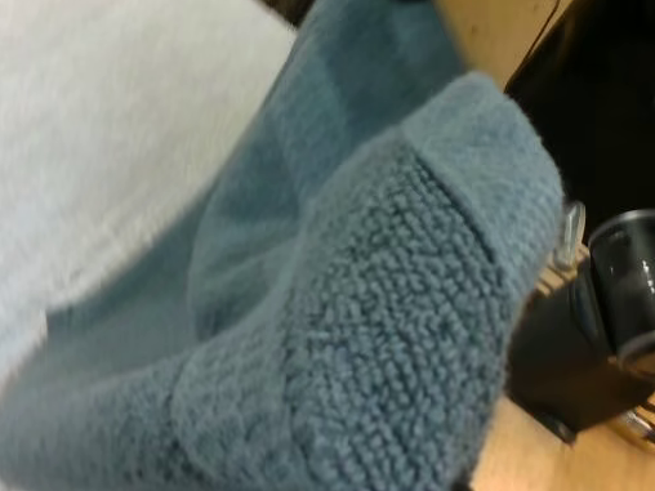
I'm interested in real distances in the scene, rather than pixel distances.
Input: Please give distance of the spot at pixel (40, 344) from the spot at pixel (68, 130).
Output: approximately 4.7 in
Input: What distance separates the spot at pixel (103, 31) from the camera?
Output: approximately 17.6 in
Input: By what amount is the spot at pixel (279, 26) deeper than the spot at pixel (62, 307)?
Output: approximately 6.7 in
